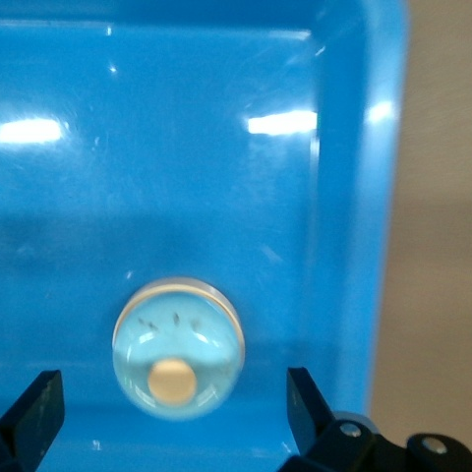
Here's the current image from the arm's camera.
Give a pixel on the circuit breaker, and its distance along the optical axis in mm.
Can't see any circuit breaker
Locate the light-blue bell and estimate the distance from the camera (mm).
(179, 348), 164 mm
